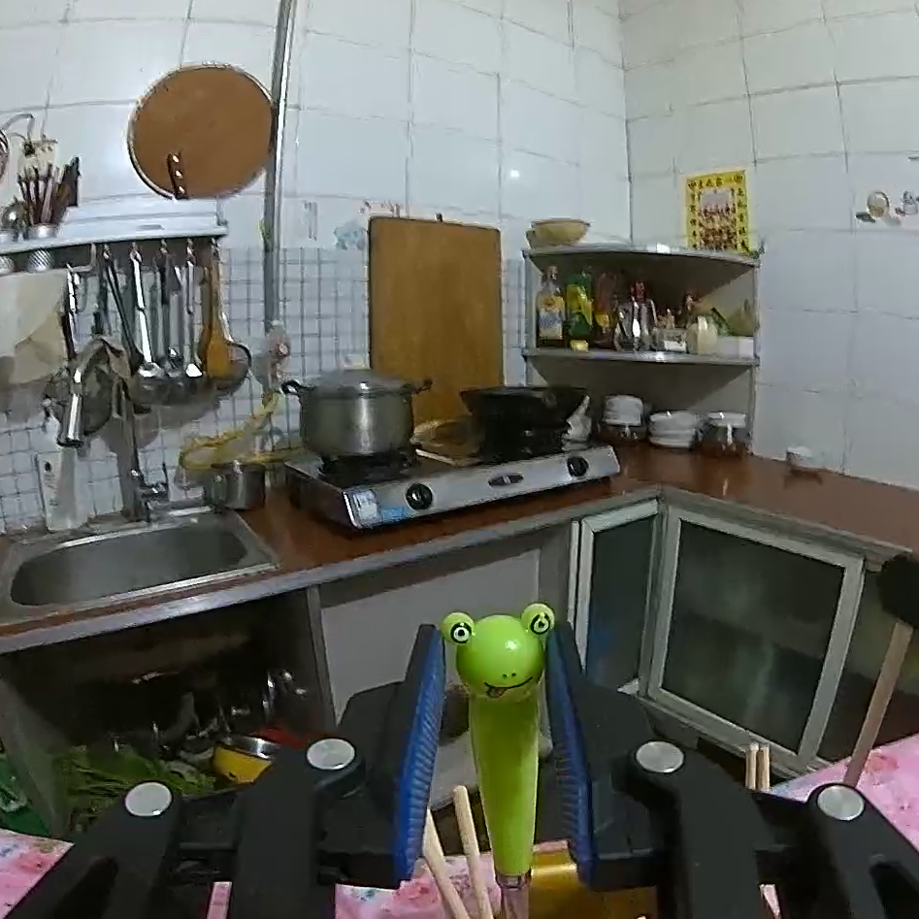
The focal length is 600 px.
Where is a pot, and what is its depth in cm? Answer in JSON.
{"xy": [355, 410], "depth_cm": 114.6}
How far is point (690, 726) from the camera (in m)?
1.480
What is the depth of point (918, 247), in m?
1.246
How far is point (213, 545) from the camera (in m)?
1.023
